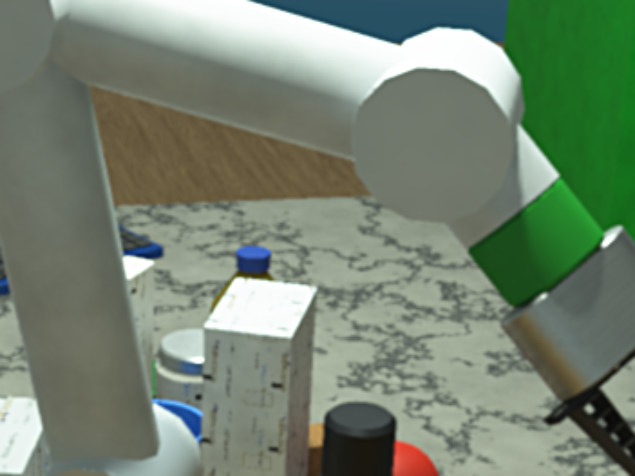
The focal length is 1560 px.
The range from the camera to the spot at pixel 342,201 is 200cm.
Weighing the spot at pixel 529,462 against the spot at pixel 279,475 for camera distance, the nearer is the spot at pixel 279,475.
The z-distance from the camera to the spot at pixel 561,308 is 93cm.
From the viewpoint of this photo, the spot at pixel 252,418 is 115cm away.
Measured point to point, the spot at pixel 379,464 and the spot at pixel 342,201 are 92cm apart.
